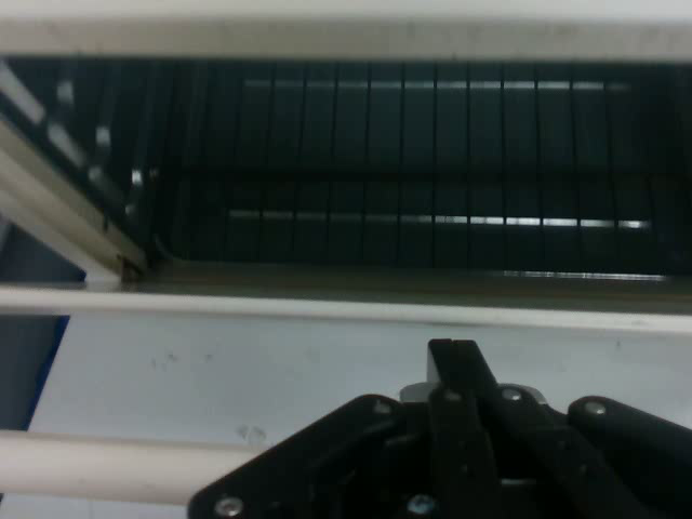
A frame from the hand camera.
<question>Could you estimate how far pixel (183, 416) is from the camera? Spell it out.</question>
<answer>Forty-four centimetres</answer>
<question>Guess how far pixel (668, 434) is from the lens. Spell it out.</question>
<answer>Thirteen centimetres</answer>
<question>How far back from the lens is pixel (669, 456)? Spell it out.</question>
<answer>Twelve centimetres</answer>
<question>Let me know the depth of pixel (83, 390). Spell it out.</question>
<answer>Forty-five centimetres</answer>
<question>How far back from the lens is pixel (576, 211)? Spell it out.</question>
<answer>Forty-four centimetres</answer>
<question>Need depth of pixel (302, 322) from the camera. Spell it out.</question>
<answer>Forty-six centimetres</answer>
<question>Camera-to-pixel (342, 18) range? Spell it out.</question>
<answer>Seventeen centimetres</answer>
